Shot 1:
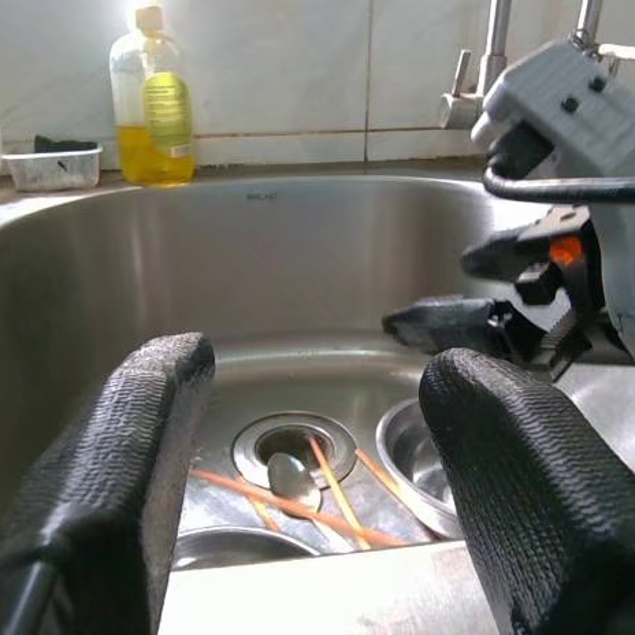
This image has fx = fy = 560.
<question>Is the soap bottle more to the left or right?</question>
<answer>left</answer>
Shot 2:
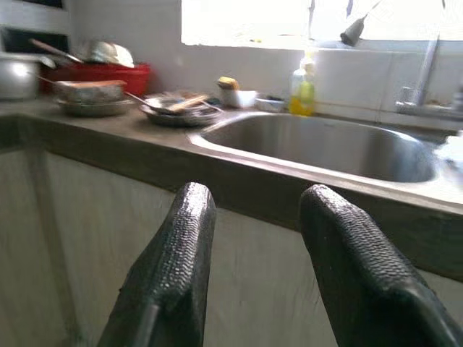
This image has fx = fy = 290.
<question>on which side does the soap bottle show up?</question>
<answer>right</answer>
